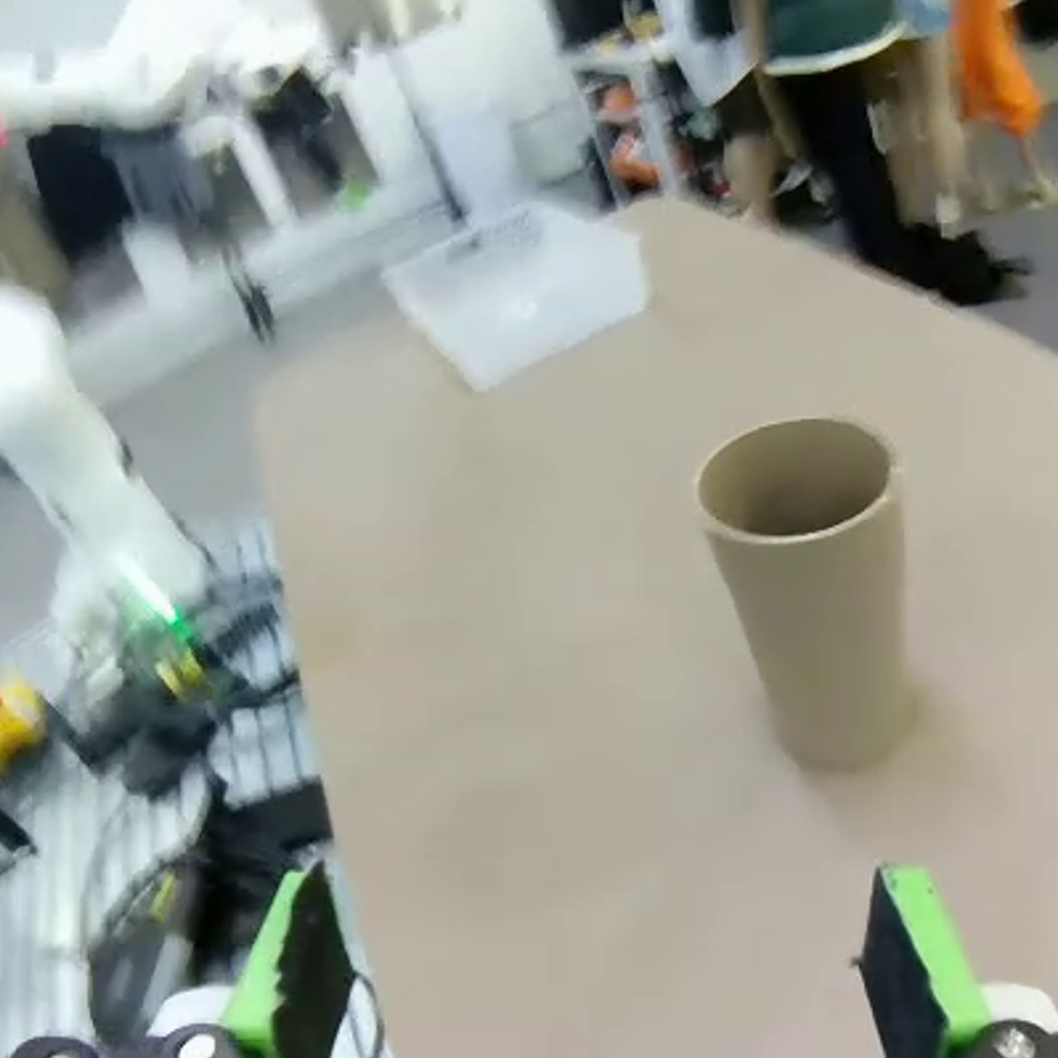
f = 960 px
### Give me the width of the cup, please. (in cm) Digits only.
7.3

### How far into the scene is the cup, counting from the camera? (in cm) Digits only.
37.3

